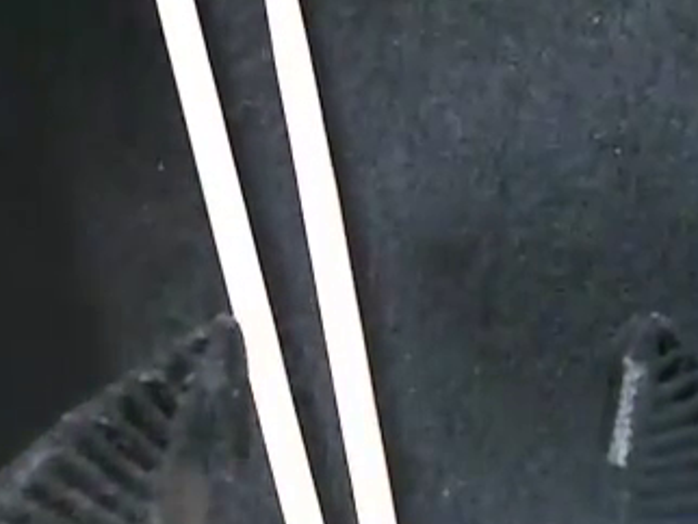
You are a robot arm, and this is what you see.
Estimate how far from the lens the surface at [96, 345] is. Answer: 6.2 inches
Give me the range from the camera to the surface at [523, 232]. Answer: 6.0 inches
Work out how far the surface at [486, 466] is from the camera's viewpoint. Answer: 6.1 inches
